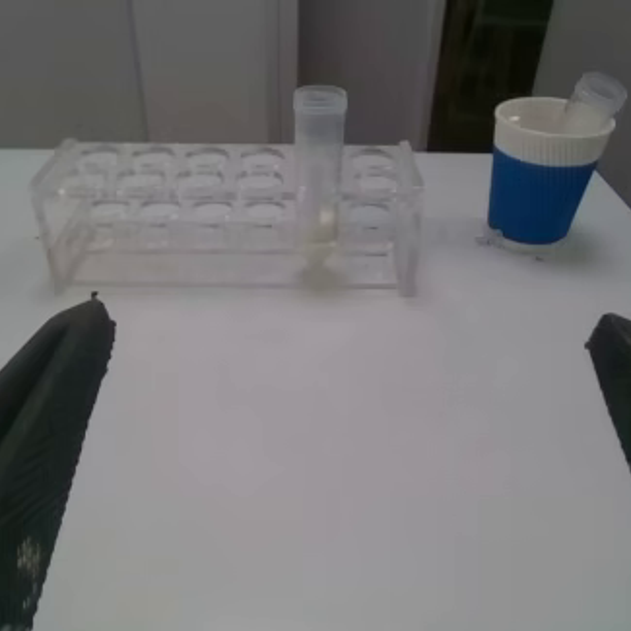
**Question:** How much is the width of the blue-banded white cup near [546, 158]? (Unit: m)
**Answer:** 0.062 m

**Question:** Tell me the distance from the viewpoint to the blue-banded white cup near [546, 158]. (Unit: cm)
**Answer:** 40.7 cm

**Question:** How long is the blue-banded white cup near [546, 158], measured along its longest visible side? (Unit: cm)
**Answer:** 10.2 cm

